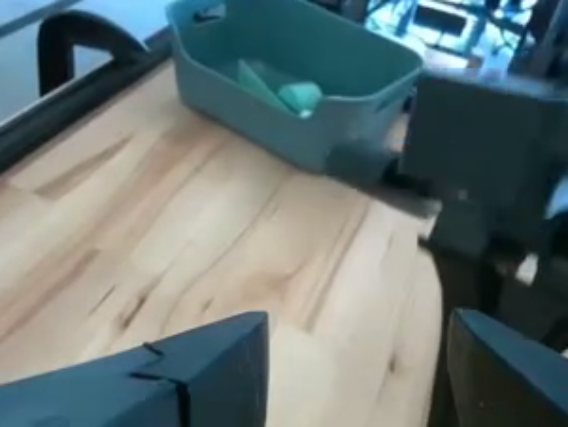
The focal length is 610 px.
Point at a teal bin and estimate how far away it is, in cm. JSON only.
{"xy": [289, 74], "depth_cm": 61.9}
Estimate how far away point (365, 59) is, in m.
0.570
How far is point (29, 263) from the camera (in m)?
0.374
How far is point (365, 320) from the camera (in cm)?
39.3
